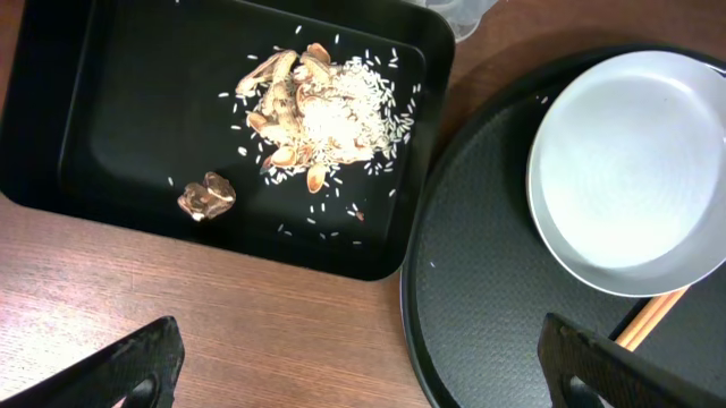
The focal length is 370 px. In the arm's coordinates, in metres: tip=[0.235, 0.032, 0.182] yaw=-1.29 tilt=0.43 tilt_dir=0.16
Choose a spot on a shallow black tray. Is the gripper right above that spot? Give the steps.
Shallow black tray: pixel (68, 112)
Going straight down, the gripper lands at: (347, 242)
Gap right in the picture: about -0.203 m
Gap up in the picture: about 0.093 m
Picture right, in the arm's axes = (cos(yaw), sin(yaw)) = (cos(-1.29), sin(-1.29)) = (0.277, -0.961)
Picture up, in the arm's axes = (-sin(yaw), cos(yaw)) = (0.961, 0.277)
Move = gap right * picture right + gap up * picture up = -0.203 * (0.277, -0.961) + 0.093 * (0.961, 0.277) = (0.033, 0.221) m
Target = tip + move = (0.235, 0.032) + (0.033, 0.221) = (0.268, 0.253) m
Distance to move = sqrt(0.033^2 + 0.221^2) = 0.223 m
Lined up (within 0.02 m)? 0.223 >= 0.02, so no
